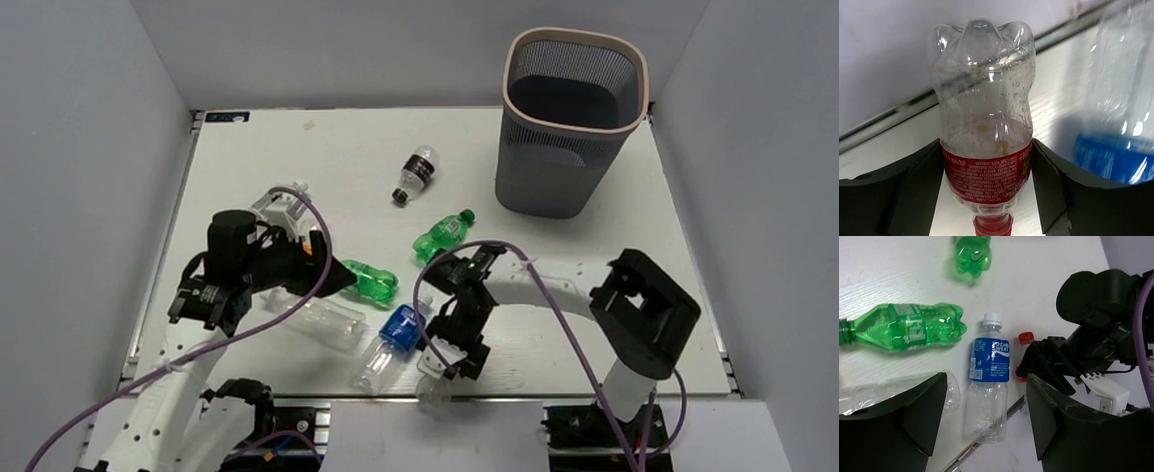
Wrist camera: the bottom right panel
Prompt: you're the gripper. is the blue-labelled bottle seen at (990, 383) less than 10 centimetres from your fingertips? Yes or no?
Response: no

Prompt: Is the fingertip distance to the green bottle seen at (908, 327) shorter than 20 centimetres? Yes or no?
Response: yes

